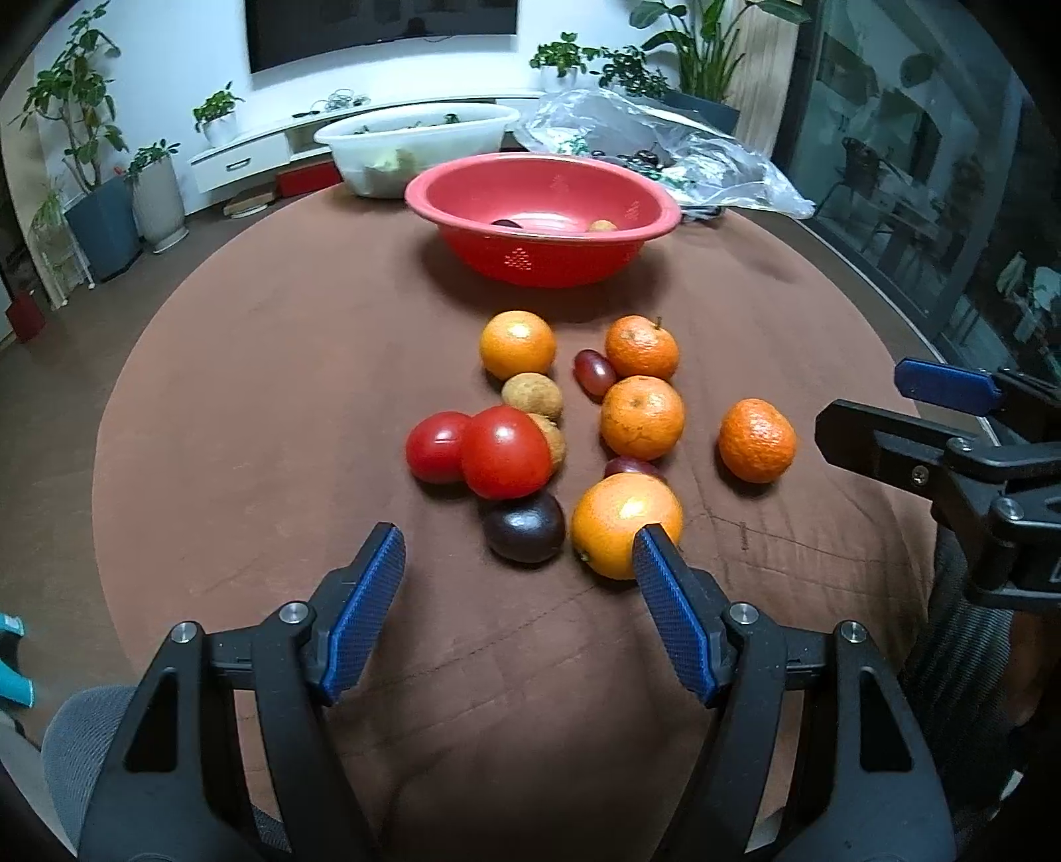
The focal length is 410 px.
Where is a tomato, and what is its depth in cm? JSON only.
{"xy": [506, 462], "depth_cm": 13.2}
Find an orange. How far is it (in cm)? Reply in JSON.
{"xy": [621, 504], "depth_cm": 13.1}
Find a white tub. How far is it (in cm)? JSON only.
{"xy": [381, 160], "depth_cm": 32.2}
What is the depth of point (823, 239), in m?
1.787
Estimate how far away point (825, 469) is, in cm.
18.0
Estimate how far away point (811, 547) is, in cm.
15.2
